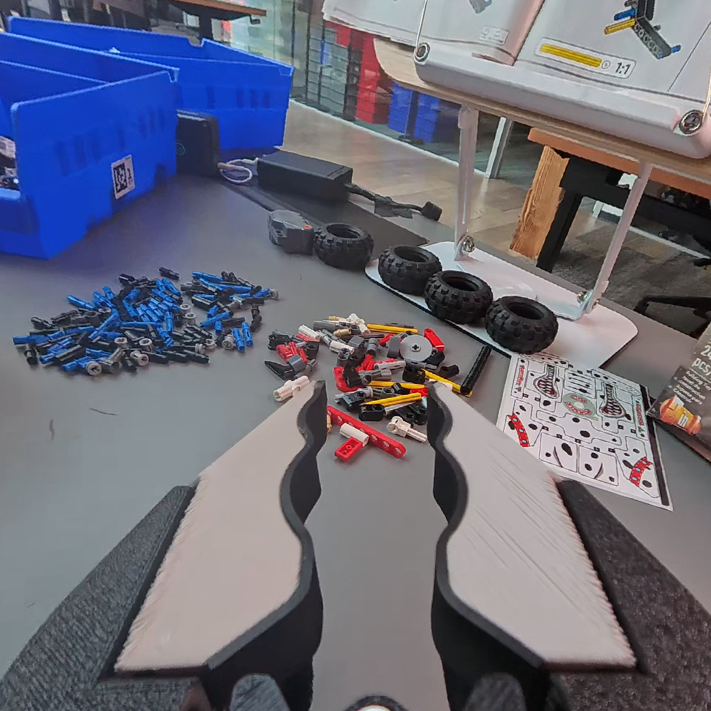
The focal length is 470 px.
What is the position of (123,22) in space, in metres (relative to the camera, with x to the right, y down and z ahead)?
(-1.426, -1.996, 3.431)

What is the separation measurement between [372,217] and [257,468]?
1.719 feet

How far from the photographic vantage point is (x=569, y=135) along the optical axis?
0.334 metres

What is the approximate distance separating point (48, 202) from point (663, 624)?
17.25 inches

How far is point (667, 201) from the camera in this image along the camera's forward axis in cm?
147.1

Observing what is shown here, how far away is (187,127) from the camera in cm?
59.0

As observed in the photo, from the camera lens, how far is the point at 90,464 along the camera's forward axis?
0.225 m

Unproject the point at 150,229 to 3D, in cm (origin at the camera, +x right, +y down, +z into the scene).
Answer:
(-18.6, -10.6, 46.7)

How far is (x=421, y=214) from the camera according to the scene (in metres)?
0.631

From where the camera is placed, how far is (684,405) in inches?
11.40

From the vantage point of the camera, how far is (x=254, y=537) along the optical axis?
7.8 centimetres

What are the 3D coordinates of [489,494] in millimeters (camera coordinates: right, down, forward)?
(26, 28, 87)

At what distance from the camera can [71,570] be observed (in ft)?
0.585

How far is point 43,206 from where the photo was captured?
1.218 ft

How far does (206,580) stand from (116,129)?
482 millimetres
